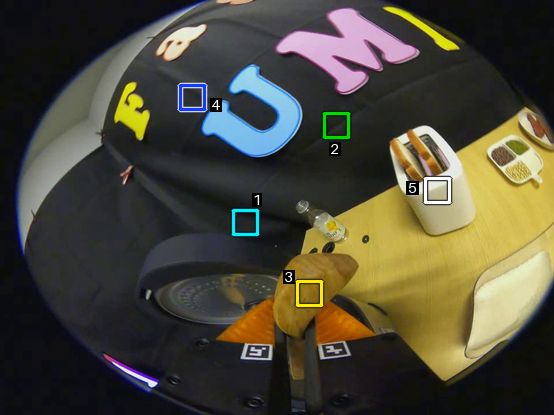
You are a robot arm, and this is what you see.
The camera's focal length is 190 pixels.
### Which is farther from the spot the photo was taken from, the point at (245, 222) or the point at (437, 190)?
The point at (245, 222).

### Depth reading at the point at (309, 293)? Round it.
9 cm.

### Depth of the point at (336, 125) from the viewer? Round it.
49 cm.

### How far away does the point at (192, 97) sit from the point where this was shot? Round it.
50 cm.

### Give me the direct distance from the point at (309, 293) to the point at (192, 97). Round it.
73 cm.

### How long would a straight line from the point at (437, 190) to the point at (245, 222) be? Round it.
74 cm.

